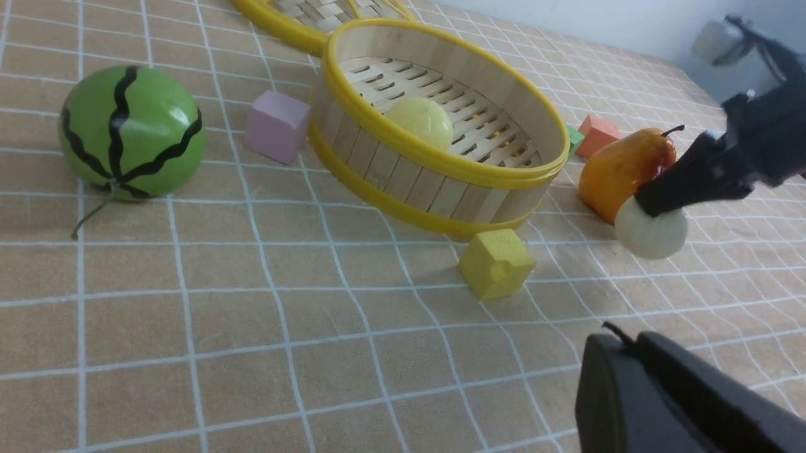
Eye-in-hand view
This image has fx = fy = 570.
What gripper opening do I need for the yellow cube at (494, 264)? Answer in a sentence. The span of the yellow cube at (494, 264) from edge to edge is 0.048 metres.
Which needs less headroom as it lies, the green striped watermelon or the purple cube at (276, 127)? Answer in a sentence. Of the green striped watermelon and the purple cube at (276, 127), the purple cube is less tall.
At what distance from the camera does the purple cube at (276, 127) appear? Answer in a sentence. Relative to the camera, the purple cube at (276, 127) sits at a depth of 0.406 metres.
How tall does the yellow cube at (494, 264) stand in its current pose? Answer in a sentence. The yellow cube at (494, 264) stands 0.034 metres high.
